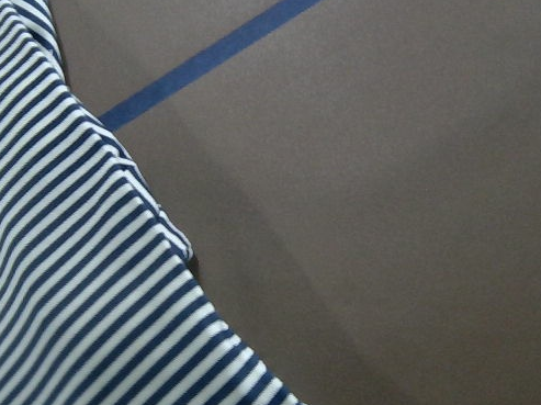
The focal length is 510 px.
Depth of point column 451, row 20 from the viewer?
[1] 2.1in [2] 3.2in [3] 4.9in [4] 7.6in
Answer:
[4]
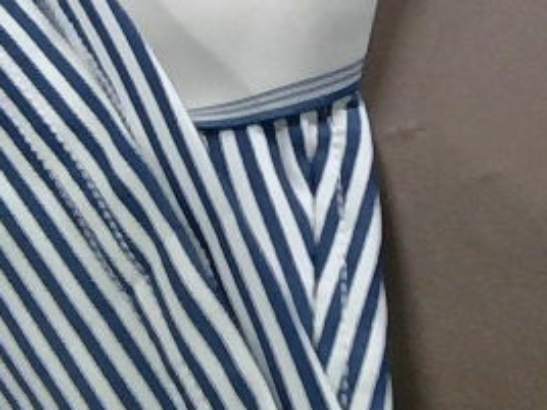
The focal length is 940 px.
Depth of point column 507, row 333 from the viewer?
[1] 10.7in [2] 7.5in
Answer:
[2]
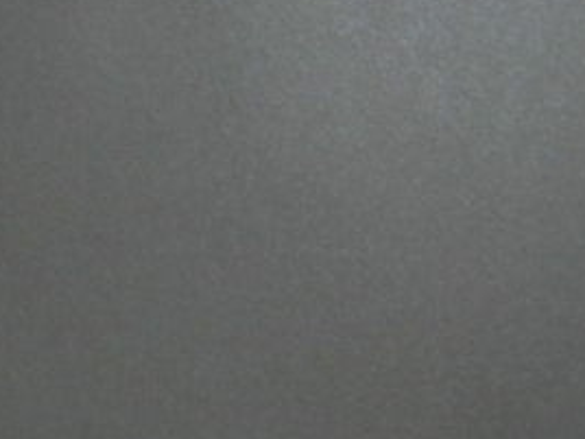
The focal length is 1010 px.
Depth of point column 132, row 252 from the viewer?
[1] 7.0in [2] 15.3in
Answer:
[1]
